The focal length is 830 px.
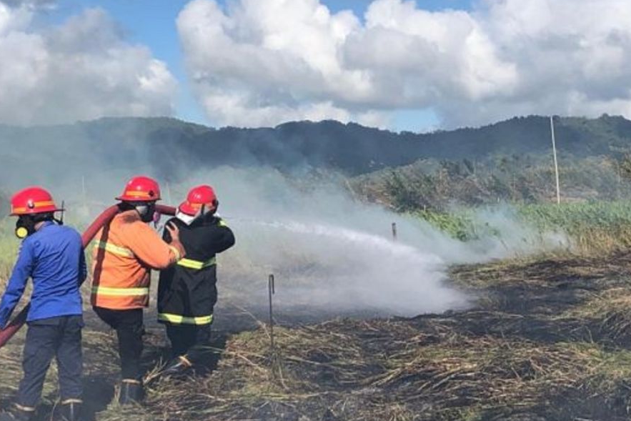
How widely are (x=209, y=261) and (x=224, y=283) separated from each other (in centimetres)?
646

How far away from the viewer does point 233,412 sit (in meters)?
5.64

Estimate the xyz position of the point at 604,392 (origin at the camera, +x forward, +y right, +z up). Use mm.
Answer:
(5518, 1948, -1225)

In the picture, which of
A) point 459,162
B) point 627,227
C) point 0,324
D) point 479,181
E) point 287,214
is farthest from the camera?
point 459,162

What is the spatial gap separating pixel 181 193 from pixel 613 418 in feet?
57.7

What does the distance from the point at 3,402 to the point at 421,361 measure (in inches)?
124

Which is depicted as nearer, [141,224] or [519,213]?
[141,224]

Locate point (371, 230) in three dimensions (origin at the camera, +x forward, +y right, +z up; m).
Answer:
(17.98, 1.21, -0.43)

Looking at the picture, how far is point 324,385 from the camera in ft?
20.5

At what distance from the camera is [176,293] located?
6.52m

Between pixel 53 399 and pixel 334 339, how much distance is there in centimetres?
265

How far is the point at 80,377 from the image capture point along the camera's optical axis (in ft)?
18.0

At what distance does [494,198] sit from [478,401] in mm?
20812

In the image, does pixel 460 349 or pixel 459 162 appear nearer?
pixel 460 349

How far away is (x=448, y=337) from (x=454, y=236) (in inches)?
384

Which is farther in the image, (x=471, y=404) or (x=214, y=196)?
(x=214, y=196)

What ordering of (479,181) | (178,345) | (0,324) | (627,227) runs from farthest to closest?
(479,181)
(627,227)
(178,345)
(0,324)

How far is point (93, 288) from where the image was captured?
5.88 m

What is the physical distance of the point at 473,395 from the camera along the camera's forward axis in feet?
18.7

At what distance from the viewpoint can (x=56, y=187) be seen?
2279 centimetres

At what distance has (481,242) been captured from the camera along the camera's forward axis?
16.7 metres

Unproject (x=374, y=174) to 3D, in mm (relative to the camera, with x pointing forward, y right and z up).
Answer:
(31119, 2230, 1368)

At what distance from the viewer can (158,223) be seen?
21.7 ft
